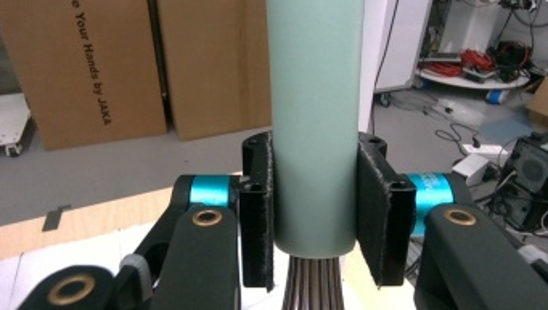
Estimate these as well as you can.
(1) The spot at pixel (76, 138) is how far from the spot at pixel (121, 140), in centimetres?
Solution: approximately 22.7 centimetres
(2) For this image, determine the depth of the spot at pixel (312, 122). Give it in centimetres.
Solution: approximately 8.7 centimetres
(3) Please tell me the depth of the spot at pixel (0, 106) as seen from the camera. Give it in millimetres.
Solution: approximately 2144 millimetres
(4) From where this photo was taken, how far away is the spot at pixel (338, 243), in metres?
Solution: approximately 0.096 metres
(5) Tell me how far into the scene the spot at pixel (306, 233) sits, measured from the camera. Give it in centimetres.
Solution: approximately 9.4 centimetres
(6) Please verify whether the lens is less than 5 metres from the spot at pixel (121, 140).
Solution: yes
